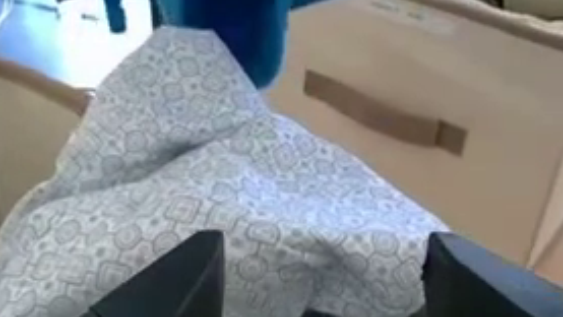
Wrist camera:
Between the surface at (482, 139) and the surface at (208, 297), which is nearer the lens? The surface at (208, 297), it seems.
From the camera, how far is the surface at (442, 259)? Approximately 0.096 meters.
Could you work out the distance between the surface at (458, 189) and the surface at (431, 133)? Roughly 0.053 meters in a straight line.
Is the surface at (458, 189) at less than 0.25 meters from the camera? no
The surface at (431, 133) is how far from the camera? Estimated at 0.535 meters.
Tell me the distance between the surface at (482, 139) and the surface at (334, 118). Just about 0.134 meters.
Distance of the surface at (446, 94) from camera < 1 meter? yes
